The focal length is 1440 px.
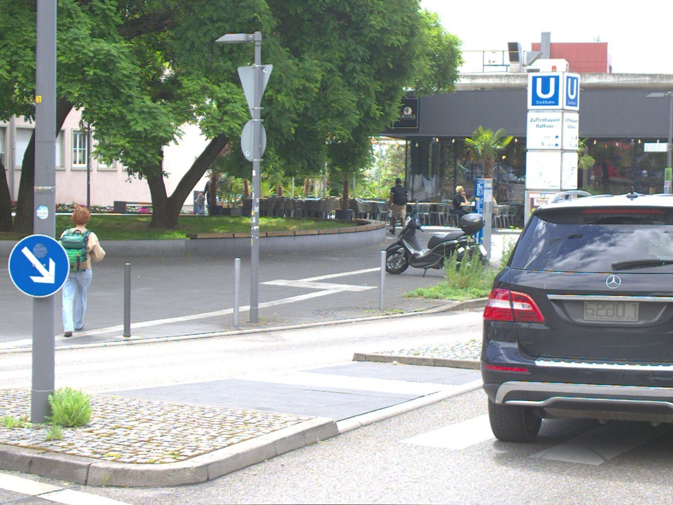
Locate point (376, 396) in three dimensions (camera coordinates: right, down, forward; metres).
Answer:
(0.35, 1.26, 12.76)

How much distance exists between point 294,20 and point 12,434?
82.5 feet

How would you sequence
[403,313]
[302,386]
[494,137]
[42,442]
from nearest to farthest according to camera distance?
[42,442] < [302,386] < [403,313] < [494,137]

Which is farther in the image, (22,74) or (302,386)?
(22,74)

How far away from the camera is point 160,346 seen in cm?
1755

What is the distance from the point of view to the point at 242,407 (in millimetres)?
11833

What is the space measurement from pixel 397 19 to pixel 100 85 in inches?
295

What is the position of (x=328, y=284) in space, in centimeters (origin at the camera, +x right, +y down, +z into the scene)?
(-15, 58, 2610)

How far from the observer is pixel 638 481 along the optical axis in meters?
8.85

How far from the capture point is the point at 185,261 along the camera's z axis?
97.7 ft

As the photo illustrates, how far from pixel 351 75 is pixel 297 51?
1920 millimetres

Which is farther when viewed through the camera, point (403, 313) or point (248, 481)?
point (403, 313)

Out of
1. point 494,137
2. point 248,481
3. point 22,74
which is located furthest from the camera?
point 494,137

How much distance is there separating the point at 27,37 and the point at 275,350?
10.7 metres

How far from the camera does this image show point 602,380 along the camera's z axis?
870cm

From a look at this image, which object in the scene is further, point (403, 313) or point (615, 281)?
point (403, 313)

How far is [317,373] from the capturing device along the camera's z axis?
14.6m

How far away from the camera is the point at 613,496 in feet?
27.1

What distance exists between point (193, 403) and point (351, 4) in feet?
63.6

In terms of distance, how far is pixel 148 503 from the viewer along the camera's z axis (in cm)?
783

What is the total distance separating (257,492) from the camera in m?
8.27

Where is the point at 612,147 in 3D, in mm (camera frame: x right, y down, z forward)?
(9676, -3671, 50707)

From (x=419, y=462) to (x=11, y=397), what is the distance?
3728mm
